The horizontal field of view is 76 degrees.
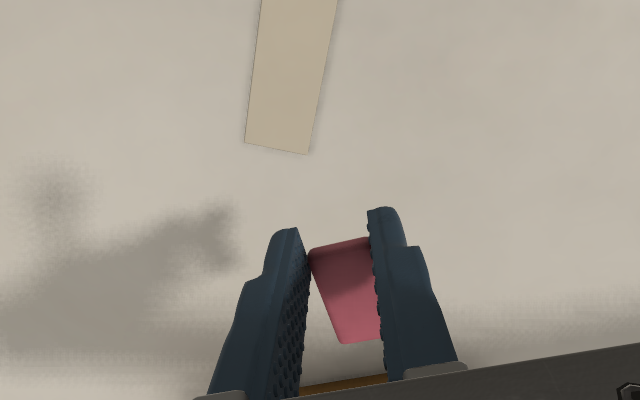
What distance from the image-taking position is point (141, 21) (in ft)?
0.82

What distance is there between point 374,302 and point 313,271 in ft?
0.09

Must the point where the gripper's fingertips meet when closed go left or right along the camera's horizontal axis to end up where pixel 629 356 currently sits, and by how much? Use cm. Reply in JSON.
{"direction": "right", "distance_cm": 3.7}

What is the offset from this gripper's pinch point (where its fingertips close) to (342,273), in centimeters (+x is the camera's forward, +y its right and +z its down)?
(-0.1, 0.2, 1.2)

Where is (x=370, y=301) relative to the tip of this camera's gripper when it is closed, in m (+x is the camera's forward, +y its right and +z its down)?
(0.003, 0.013, 0.024)

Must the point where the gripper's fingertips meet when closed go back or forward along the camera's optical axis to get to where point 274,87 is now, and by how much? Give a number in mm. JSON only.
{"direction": "forward", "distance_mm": 106}

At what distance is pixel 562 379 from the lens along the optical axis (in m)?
0.06

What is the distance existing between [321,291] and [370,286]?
0.02 m

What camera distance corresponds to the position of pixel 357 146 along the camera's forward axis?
0.28 m

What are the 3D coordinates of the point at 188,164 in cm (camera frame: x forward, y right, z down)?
(28.8, -9.2, -2.5)

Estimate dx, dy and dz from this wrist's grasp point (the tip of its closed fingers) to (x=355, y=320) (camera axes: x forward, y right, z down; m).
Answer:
(0.008, 0.007, 0.032)

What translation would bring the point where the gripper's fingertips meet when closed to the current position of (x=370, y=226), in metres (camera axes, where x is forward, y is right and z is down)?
(-0.018, 0.010, -0.006)

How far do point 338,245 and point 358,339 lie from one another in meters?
0.04

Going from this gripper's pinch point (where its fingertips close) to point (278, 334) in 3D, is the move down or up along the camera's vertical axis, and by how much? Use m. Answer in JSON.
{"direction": "down", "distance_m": 0.019}

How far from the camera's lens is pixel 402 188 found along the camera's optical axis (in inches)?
11.36

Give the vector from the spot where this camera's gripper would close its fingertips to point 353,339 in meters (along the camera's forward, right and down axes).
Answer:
(0.013, 0.007, 0.041)

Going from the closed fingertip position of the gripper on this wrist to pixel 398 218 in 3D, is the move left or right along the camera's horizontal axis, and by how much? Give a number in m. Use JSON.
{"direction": "right", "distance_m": 0.020}

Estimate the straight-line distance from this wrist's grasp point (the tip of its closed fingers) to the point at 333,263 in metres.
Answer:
0.009

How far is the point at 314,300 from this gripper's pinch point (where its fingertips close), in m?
0.19

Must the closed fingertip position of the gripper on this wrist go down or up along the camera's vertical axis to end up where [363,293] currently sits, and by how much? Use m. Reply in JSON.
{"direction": "down", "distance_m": 0.020}
